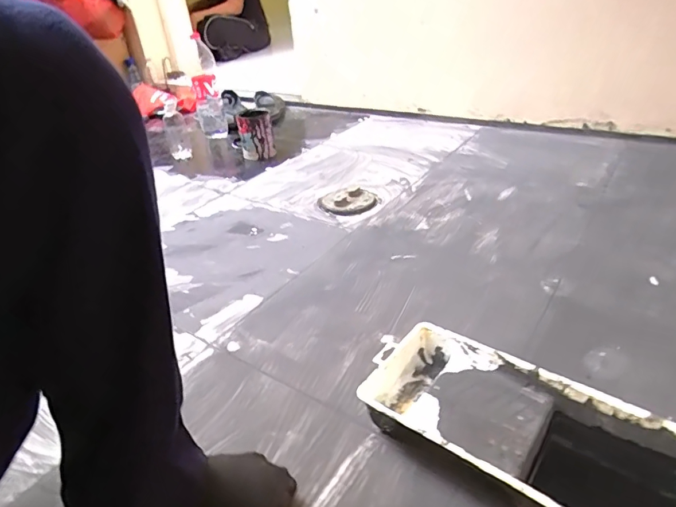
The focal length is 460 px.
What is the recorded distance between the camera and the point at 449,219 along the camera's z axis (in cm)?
103.4

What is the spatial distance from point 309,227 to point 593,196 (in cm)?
67.9

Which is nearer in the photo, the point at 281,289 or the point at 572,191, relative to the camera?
the point at 281,289

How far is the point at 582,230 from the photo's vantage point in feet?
3.120

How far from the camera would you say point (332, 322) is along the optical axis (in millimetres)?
752

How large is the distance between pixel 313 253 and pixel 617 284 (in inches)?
22.08

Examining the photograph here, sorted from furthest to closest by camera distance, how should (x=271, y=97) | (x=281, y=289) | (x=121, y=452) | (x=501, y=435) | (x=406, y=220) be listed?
(x=271, y=97) → (x=406, y=220) → (x=281, y=289) → (x=501, y=435) → (x=121, y=452)

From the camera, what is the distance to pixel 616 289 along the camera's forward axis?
78.3cm

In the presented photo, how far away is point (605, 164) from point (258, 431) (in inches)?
44.38

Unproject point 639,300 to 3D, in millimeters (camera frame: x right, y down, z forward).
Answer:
(499, 77, 759)

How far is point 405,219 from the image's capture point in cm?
106.5

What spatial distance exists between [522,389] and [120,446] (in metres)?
0.452

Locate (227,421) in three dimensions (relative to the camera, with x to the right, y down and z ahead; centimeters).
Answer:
(-14.3, 21.8, 59.4)

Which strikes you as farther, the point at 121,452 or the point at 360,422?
the point at 360,422

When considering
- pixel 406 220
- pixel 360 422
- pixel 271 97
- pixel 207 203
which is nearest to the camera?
pixel 360 422

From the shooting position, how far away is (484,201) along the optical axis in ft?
3.725

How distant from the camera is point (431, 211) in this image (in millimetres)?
1086

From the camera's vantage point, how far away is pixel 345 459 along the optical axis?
0.537m

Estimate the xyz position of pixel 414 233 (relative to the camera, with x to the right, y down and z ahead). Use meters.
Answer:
(0.166, -0.045, 1.000)

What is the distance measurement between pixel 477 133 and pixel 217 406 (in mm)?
1325

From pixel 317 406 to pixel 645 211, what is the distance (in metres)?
0.891

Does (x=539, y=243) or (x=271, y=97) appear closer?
(x=539, y=243)

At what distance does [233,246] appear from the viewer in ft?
3.340
